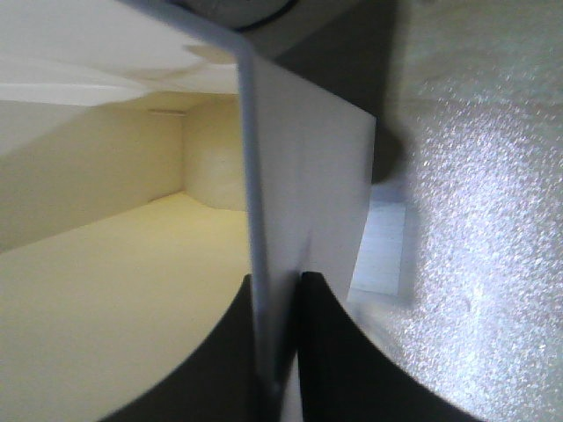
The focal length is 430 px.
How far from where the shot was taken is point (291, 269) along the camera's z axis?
10.8 cm

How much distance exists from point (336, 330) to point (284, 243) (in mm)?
23

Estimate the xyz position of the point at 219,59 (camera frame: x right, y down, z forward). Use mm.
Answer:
(-15, -32, 99)

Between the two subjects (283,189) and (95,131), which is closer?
(283,189)

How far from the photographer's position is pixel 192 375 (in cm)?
7.1

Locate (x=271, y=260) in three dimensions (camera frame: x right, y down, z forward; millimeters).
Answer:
(-2, 13, 90)

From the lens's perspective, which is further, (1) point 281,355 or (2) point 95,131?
(2) point 95,131

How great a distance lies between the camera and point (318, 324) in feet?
0.292

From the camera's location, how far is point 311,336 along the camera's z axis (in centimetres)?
8.4

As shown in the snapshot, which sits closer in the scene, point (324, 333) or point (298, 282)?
point (324, 333)

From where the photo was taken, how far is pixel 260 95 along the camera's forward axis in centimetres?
7.9

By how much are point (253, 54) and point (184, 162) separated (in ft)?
1.755

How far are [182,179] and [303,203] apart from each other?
520mm

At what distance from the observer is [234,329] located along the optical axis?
86 mm

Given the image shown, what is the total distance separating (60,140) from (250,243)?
366mm

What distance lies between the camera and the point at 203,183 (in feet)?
1.896

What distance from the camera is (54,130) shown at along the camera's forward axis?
38.4 centimetres
